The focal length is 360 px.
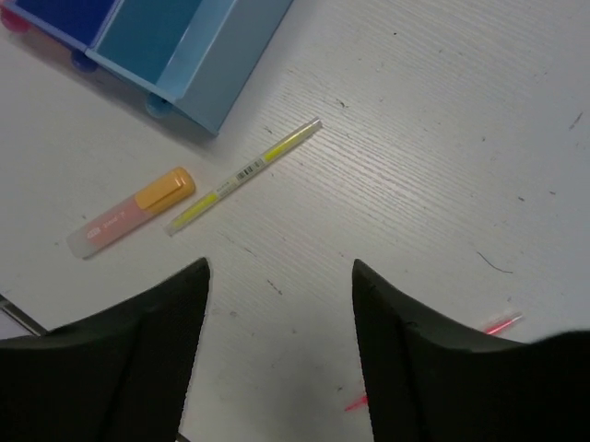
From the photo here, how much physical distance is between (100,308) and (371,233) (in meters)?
0.235

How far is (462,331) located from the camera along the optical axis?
0.079 metres

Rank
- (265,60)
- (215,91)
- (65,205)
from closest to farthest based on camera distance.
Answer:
(215,91), (265,60), (65,205)

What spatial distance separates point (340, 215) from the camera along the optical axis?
11.01 inches

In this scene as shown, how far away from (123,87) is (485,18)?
11.80 inches

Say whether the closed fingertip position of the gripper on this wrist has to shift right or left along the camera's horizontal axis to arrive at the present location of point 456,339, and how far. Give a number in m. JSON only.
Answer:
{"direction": "right", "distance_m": 0.038}

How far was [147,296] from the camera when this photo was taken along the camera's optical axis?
10.2cm

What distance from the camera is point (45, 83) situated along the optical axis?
324mm

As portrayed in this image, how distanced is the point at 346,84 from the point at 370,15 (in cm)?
5.9

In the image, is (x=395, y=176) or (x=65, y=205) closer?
(x=395, y=176)

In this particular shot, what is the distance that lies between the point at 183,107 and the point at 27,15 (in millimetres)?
125

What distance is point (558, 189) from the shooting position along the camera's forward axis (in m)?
0.258

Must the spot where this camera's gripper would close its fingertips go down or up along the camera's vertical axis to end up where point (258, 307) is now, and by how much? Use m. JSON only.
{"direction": "down", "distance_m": 0.047}

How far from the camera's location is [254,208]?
0.950 ft

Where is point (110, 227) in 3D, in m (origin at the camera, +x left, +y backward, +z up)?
(0.152, -0.295, -0.001)

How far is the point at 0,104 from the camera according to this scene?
1.080 ft

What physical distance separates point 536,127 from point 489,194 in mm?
59

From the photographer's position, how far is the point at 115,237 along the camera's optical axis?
0.300 meters

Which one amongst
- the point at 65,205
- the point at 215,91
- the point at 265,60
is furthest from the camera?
the point at 65,205

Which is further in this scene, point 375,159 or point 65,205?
point 65,205

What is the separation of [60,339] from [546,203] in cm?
29.8

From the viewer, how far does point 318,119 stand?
0.937 ft

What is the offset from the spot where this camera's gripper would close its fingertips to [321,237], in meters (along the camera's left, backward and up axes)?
(-0.026, -0.132, 0.008)

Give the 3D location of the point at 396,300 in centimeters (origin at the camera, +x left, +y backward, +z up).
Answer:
(-2.8, -10.0, -2.1)

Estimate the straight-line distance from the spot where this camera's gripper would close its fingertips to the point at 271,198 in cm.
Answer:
14.5

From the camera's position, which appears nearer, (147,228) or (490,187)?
(490,187)

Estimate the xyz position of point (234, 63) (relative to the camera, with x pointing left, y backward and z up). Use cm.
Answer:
(4.4, -26.2, 11.9)
